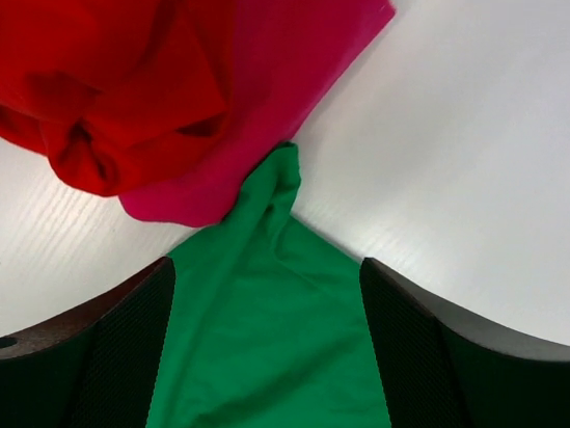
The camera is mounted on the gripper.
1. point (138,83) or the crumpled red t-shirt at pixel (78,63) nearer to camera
The closer one is the crumpled red t-shirt at pixel (78,63).
